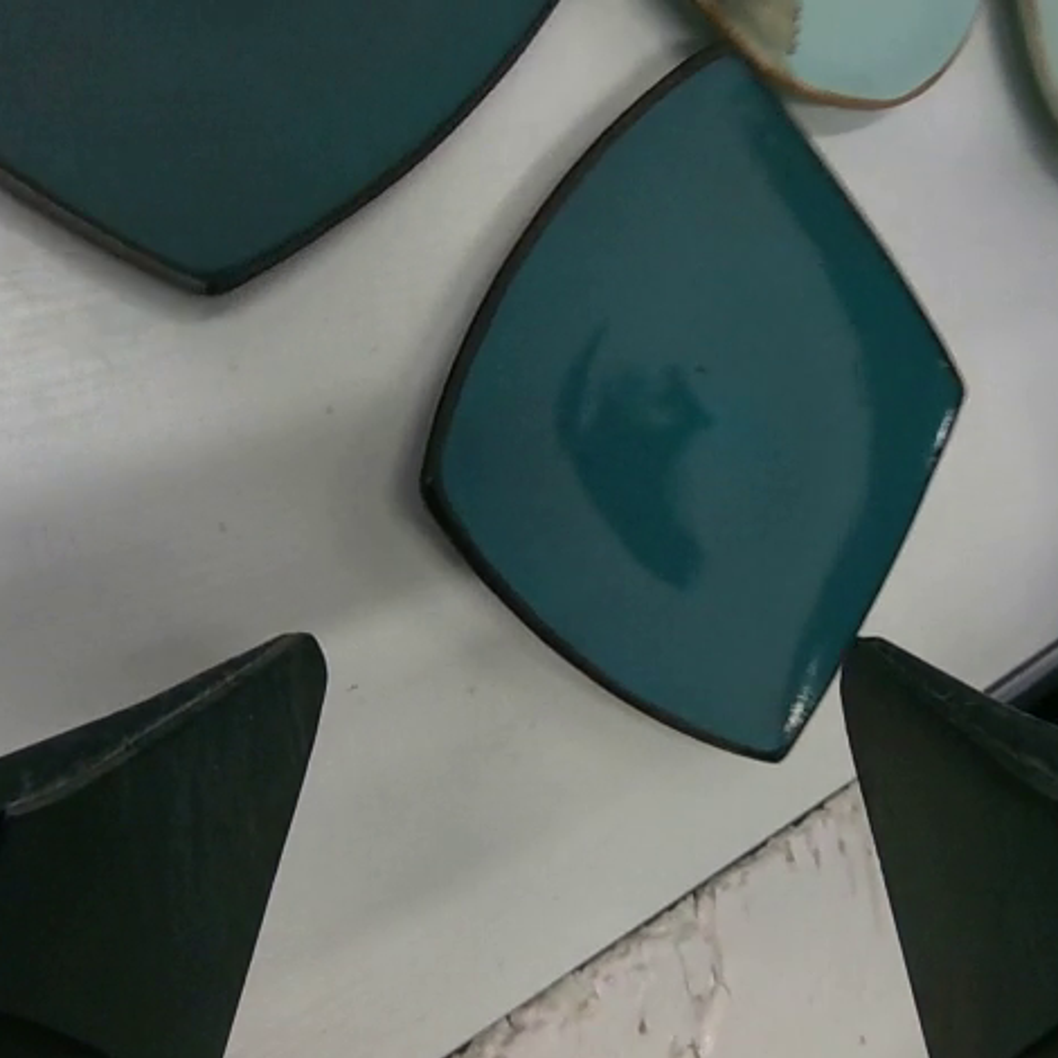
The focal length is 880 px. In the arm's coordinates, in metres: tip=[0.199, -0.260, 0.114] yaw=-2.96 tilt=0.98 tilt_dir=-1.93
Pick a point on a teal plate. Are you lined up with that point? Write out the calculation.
Teal plate: pixel (705, 392)
Going straight down, the gripper lands at: (354, 587)
Offset right in the picture ≈ 0.106 m
Offset up in the picture ≈ 0.056 m
Picture right, in the arm's axes = (cos(yaw), sin(yaw)) = (cos(-2.96), sin(-2.96)) = (-0.984, -0.181)
Picture up, in the arm's axes = (-sin(yaw), cos(yaw)) = (0.181, -0.984)
Move = offset right × picture right + offset up × picture up = 0.106 × (-0.984, -0.181) + 0.056 × (0.181, -0.984) = (-0.094, -0.074) m
Target = tip + move = (0.199, -0.260) + (-0.094, -0.074) = (0.105, -0.334) m
Distance to move = √((-0.094)² + (-0.074)²) = 0.120 m
Lined up (within 0.02 m)? 0.120 ≥ 0.02, so no
